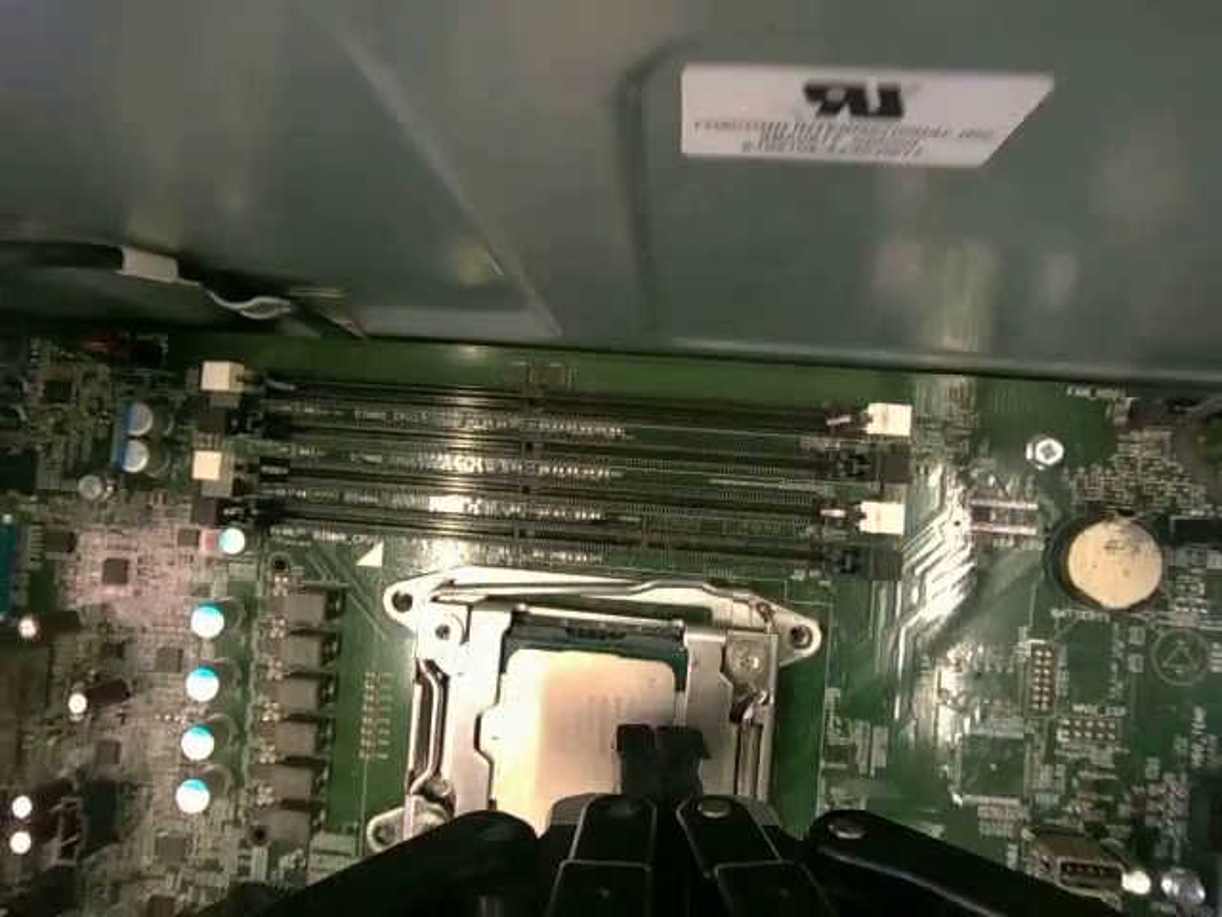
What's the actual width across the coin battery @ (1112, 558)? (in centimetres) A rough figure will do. 2 cm.
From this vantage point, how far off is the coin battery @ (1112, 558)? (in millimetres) 166 mm.
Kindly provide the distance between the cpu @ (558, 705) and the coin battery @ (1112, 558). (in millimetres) 128 mm.
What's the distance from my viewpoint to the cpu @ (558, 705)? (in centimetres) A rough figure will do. 17 cm.
